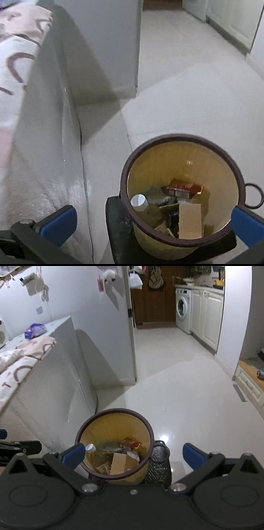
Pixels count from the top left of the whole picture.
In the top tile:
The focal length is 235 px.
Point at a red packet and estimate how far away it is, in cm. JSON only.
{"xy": [184, 187], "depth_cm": 58.8}
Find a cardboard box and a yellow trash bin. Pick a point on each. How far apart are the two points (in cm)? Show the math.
Cardboard box: at (190, 220), depth ≈ 47.3 cm
Yellow trash bin: at (226, 175), depth ≈ 50.5 cm
Difference in the image plane ≈ 12.6 cm
Depth difference = 50.5 - 47.3 = 3.2 cm
Total distance = √(difference in the image plane² + depth difference²) = √(12.6² + 3.2²) = 13.0 cm
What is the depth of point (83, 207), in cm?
79.7
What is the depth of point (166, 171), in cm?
59.0
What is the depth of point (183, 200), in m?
0.589
